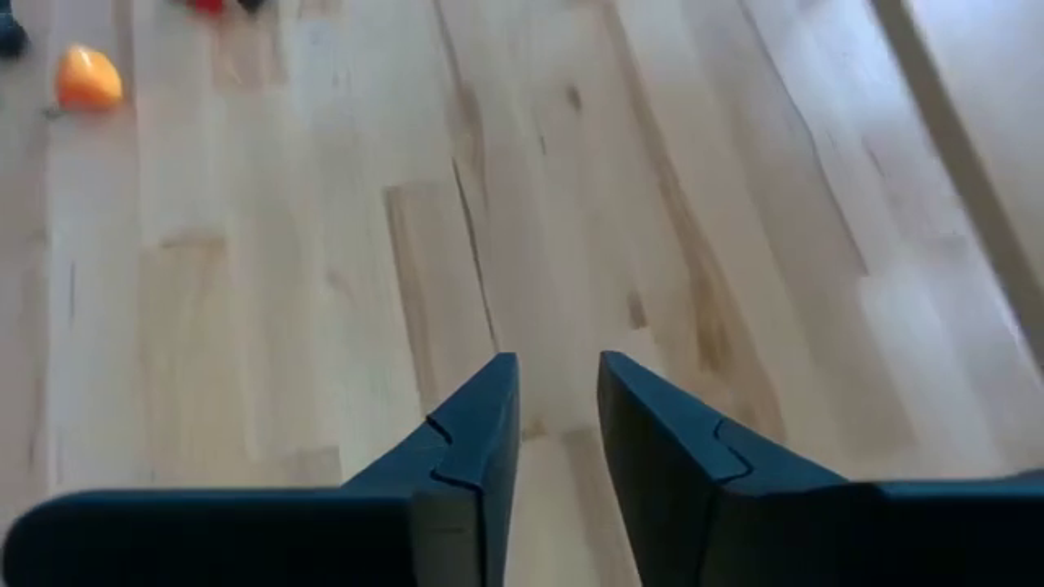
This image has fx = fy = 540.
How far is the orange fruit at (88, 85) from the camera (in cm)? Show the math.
Real size ~ 3.3 cm
Opposite edges: (88, 48), (88, 110)
Size in the image = 110 - 48 = 62 px
Distance = focal length * real size / size in the image = 540 * 3.3 / 62 = 28.7 cm
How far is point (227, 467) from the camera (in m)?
0.26
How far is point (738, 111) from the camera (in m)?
0.34
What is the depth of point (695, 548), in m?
0.07
